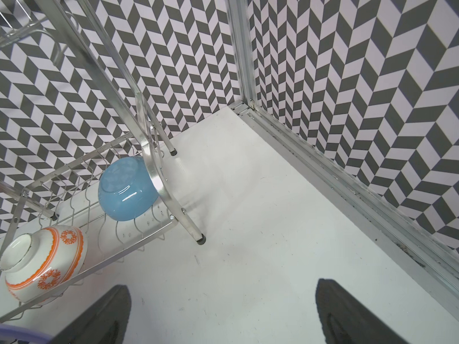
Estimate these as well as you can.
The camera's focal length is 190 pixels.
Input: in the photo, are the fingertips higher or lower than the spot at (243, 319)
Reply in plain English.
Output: In the photo, the fingertips appear higher than the spot at (243, 319).
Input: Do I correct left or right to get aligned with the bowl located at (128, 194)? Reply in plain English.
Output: My answer: left.
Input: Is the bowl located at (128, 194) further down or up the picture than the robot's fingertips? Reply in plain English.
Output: In the picture, the bowl located at (128, 194) appears further up.
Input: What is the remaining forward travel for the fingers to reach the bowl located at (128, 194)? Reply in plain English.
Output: Roughly 7 inches ahead of the tips.
